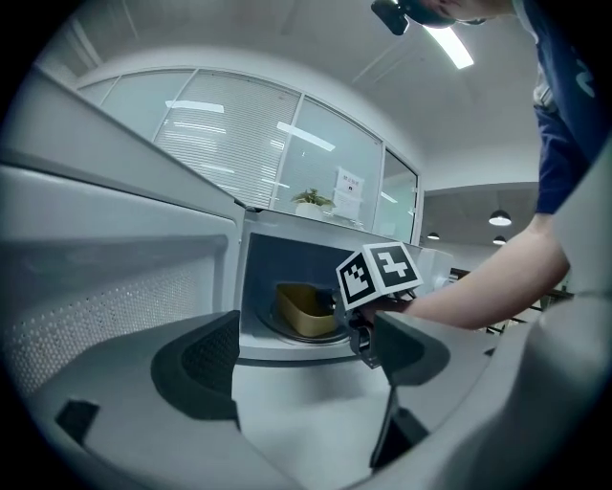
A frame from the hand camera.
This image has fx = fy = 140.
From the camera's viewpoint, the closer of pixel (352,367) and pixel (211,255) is pixel (211,255).
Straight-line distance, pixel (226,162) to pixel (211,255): one thousand one hundred eight millimetres.
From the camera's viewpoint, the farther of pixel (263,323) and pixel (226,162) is pixel (226,162).
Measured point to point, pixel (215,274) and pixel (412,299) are two hundred thirty-five millimetres apart.
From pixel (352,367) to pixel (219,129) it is one thousand four hundred eighty millimetres.
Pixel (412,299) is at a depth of one hundred sixty millimetres.
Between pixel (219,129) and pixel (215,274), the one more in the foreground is pixel (215,274).
